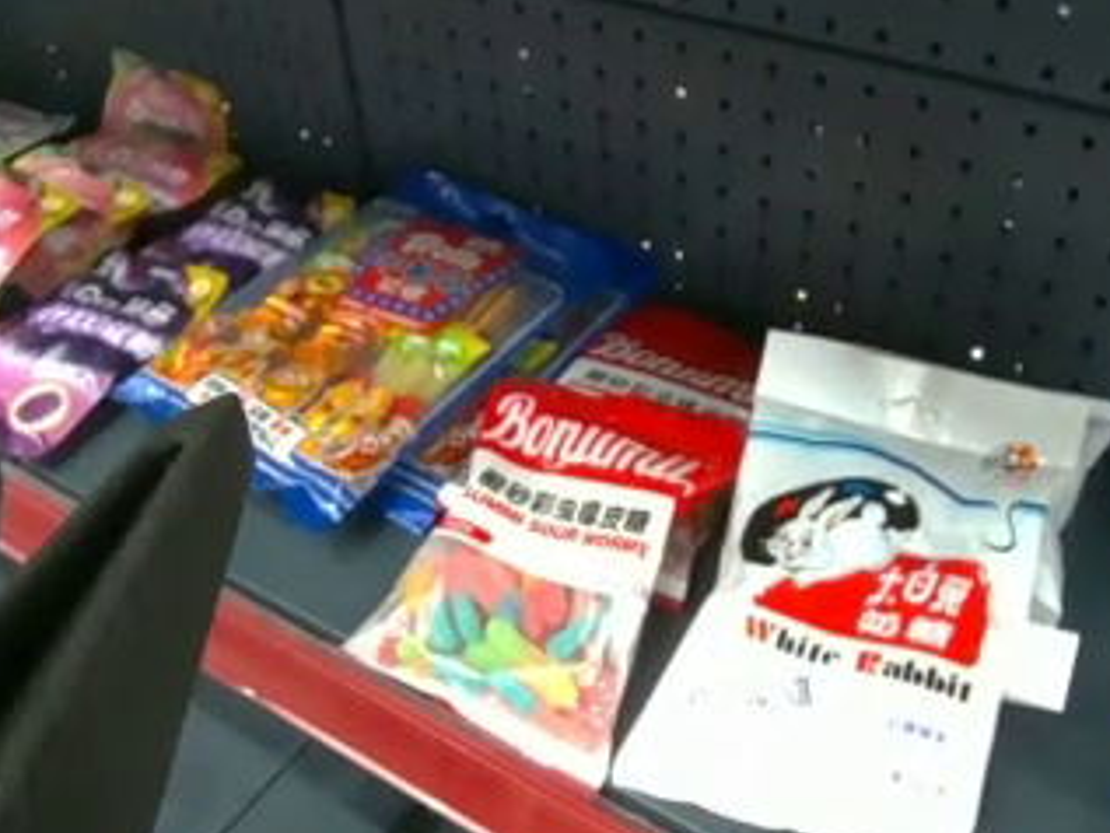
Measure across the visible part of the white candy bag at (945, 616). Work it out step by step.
True size: about 13.8 cm
Edges: (724, 561), (1073, 648)
Size in the image = sqrt((1073 - 724)^2 + (648 - 561)^2) = 360 px
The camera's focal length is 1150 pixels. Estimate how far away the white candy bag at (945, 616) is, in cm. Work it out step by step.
Distance = focal length * true size / size in the image = 1150 * 13.8 / 360 = 44.1 cm
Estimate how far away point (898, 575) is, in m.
0.448
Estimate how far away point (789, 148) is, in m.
0.555
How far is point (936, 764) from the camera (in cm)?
41.7
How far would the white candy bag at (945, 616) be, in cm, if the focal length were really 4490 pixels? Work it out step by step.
Distance = focal length * true size / size in the image = 4490 * 13.8 / 360 = 172.1 cm
